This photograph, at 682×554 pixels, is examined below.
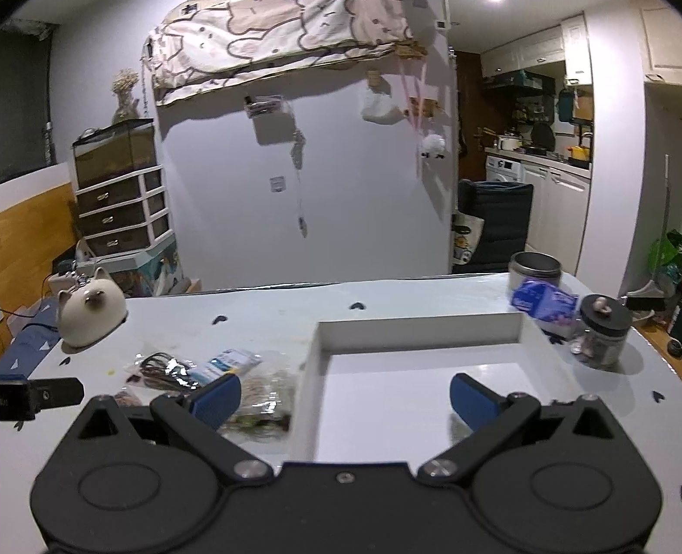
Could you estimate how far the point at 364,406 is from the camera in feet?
1.22

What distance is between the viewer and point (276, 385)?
37.3cm

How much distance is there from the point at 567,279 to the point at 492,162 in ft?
8.64

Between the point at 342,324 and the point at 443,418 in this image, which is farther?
the point at 342,324

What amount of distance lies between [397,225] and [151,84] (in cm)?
118.2

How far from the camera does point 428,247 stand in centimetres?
129.9

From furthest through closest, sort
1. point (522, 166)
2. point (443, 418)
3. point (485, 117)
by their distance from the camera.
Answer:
1. point (485, 117)
2. point (522, 166)
3. point (443, 418)

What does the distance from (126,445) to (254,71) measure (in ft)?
4.01

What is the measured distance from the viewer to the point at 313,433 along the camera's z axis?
337 mm

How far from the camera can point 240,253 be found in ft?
4.27

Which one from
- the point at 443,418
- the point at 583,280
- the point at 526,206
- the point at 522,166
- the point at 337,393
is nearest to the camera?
the point at 443,418

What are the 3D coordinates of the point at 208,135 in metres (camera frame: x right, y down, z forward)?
(-0.513, -0.552, 1.092)

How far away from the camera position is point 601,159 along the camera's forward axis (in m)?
1.32

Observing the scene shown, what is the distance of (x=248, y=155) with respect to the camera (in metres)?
1.14

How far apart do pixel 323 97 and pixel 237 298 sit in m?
0.81

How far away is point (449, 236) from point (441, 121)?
0.47 meters

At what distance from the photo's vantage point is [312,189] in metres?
1.20

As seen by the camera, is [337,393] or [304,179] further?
[304,179]

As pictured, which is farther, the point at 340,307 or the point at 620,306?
the point at 340,307

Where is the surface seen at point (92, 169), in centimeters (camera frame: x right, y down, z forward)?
(-96.1, -43.1, 92.4)

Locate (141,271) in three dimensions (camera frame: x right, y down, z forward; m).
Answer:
(-0.708, -0.029, 0.990)

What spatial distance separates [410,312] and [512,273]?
238 mm

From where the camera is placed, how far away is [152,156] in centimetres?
106.7
